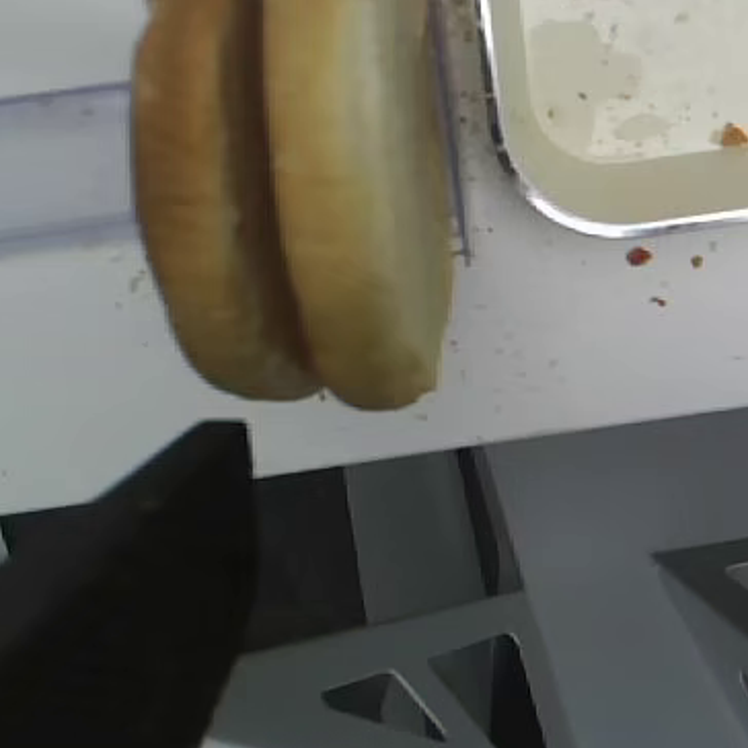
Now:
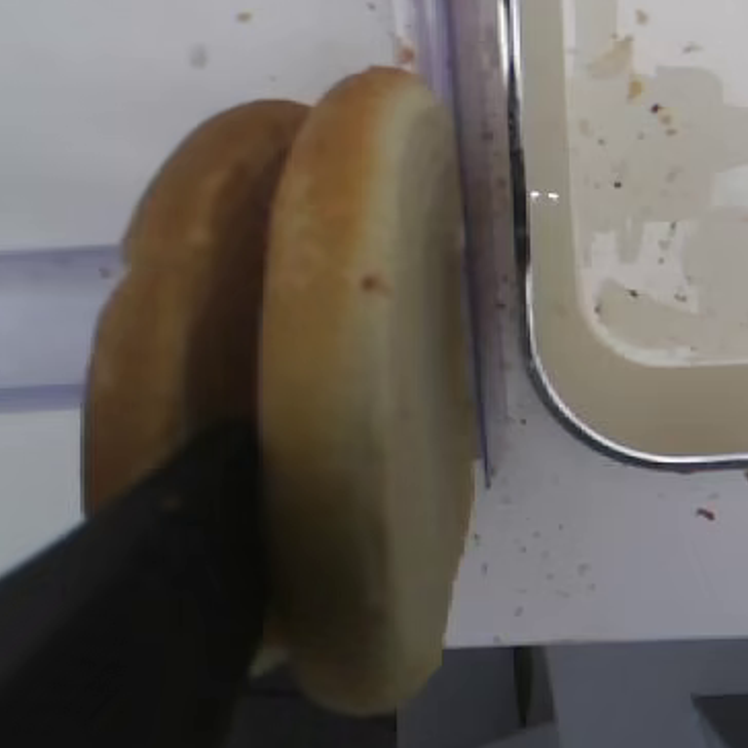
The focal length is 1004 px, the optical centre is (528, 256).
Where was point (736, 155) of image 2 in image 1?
out of view
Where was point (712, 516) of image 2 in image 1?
[663, 303]
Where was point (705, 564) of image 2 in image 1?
[663, 348]
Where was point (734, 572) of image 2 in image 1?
[689, 353]
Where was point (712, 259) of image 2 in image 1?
[649, 58]
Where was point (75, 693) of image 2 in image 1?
on the gripper
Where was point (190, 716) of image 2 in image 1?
on the gripper
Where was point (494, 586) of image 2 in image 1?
[475, 388]
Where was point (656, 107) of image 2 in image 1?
out of view
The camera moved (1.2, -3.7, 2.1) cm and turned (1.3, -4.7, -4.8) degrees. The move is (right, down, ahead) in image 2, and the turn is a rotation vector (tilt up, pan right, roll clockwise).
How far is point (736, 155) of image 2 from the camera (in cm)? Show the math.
Same point in image 1: out of view, so can't triangulate
Estimated depth: about 19.8 cm
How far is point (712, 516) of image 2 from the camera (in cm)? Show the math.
Same point in image 1: (663, 303)
Lens distortion: small
With the camera's turn undone = (663, 303) rotated by (-1.3, 4.7, 4.8) degrees = (743, 341)
Parallax in y = 341 - 516 = -175 px
Pixels from centre = 341 - 256 = 85 px
Depth = (focal length * move down - pixels from centre * move ahead) / parallax = (1004 * (-3.7) - 85 * 2.1) / (-175) = (-3714.8 - 178.5) / (-175) = -3893.3 / (-175) = 22.2 cm
